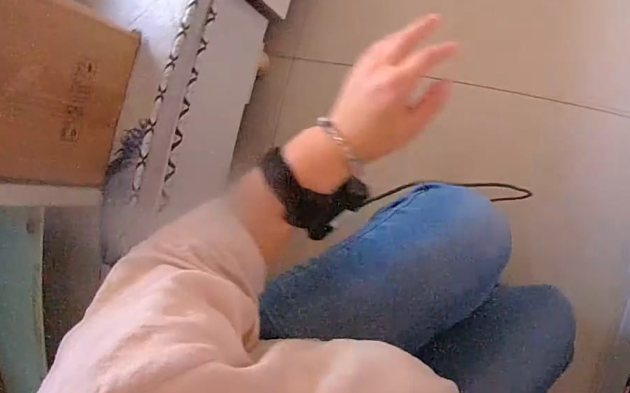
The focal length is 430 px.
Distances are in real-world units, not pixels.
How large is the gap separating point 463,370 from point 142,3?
2.216ft

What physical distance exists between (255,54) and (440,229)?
564 mm

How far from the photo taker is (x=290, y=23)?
84.2 centimetres

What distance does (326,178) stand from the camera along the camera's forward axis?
35.7 centimetres

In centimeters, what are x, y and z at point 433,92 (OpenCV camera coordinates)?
(10.5, -9.3, 36.5)

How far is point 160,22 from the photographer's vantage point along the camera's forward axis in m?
0.529

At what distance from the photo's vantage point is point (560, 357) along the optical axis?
485 millimetres

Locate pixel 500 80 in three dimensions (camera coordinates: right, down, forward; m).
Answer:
(0.397, -0.251, 0.842)

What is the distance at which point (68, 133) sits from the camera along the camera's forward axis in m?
0.474

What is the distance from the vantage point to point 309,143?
0.352 metres

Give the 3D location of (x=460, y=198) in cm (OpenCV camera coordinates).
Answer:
(17.2, 0.4, 48.9)

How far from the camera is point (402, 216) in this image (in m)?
0.492

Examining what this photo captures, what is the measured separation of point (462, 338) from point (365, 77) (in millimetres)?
342

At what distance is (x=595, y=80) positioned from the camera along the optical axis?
2.336ft

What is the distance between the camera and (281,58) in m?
0.851
